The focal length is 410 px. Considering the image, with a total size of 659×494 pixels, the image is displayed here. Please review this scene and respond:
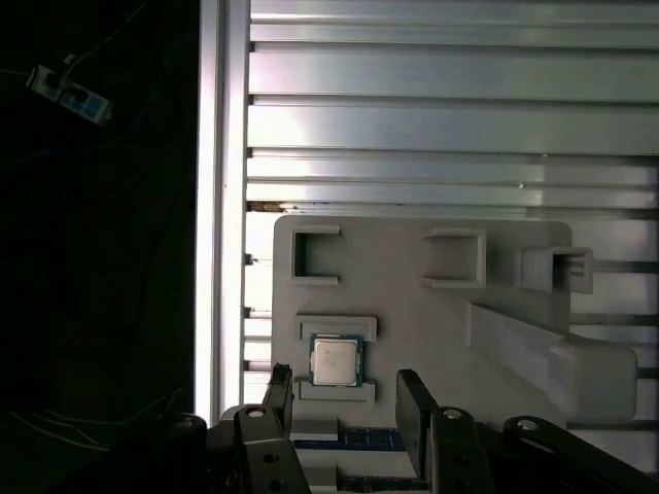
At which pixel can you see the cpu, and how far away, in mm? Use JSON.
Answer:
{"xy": [336, 362], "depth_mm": 286}

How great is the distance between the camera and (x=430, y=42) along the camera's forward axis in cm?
30.2

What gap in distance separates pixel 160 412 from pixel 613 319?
1173mm

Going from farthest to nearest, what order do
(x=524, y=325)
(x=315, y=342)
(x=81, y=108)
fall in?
(x=81, y=108)
(x=315, y=342)
(x=524, y=325)

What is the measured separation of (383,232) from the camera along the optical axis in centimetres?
29.8

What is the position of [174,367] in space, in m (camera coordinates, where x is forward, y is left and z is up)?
(1.156, 0.435, -0.322)

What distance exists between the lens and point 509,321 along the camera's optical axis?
0.230 meters

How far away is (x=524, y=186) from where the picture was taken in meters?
0.303

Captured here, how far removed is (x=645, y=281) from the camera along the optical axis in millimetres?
300

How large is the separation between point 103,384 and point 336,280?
1.167 metres

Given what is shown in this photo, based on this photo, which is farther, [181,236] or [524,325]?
[181,236]

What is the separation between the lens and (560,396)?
0.163m

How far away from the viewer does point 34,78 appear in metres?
1.139

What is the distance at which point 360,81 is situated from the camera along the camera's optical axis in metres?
0.304

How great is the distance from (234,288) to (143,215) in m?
0.967

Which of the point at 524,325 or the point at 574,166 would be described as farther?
the point at 574,166

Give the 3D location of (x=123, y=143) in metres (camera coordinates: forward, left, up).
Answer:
(1.148, 0.579, 0.316)

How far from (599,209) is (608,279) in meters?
0.053

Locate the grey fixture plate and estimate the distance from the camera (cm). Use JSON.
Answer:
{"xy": [413, 318], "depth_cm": 29.8}
